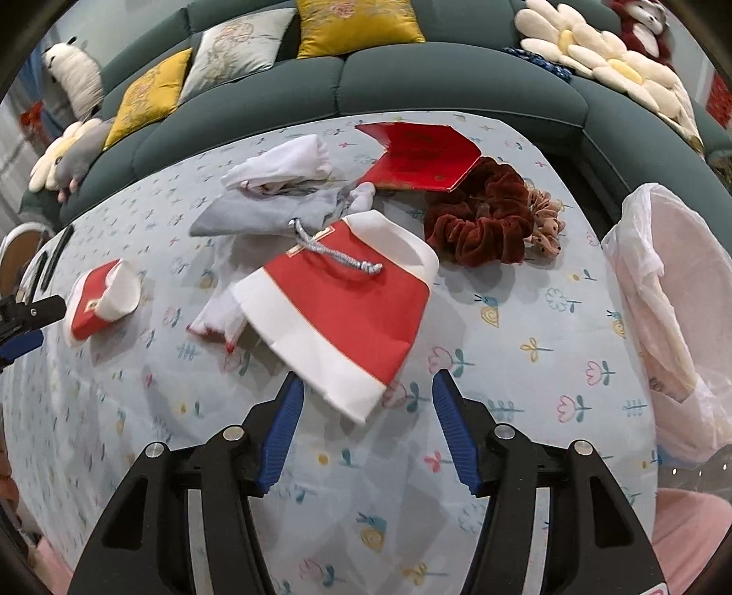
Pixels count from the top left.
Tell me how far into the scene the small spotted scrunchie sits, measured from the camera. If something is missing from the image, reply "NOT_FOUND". 0.161 metres
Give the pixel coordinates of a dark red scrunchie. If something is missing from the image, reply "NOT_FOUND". (481,220)
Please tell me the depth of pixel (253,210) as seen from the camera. 0.165 metres
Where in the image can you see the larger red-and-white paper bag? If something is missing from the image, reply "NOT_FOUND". (339,311)
